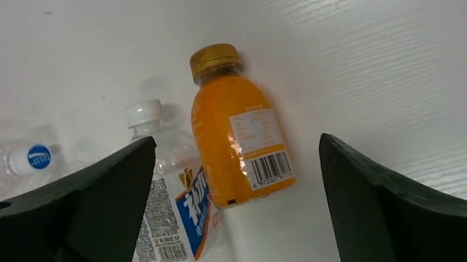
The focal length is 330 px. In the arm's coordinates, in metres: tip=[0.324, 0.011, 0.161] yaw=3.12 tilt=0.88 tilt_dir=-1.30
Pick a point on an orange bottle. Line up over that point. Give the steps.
Orange bottle: pixel (239, 135)
Spot straight below the gripper: (296, 115)
Gap right in the picture ≈ -0.028 m
Gap up in the picture ≈ -0.009 m
Picture right, in the arm's axes = (cos(yaw), sin(yaw)) = (cos(3.12), sin(3.12)) = (-1.000, 0.022)
Picture up, in the arm's axes = (-sin(yaw), cos(yaw)) = (-0.022, -1.000)
Move = gap right × picture right + gap up × picture up = -0.028 × (-1.000, 0.022) + (-0.009) × (-0.022, -1.000) = (0.028, 0.008) m
New position = tip + move = (0.324, 0.011) + (0.028, 0.008) = (0.352, 0.019) m
Length of the move = √(0.028² + 0.008²) = 0.029 m
Lined up to begin with (within 0.02 m)? 0.029 ≥ 0.02, so no
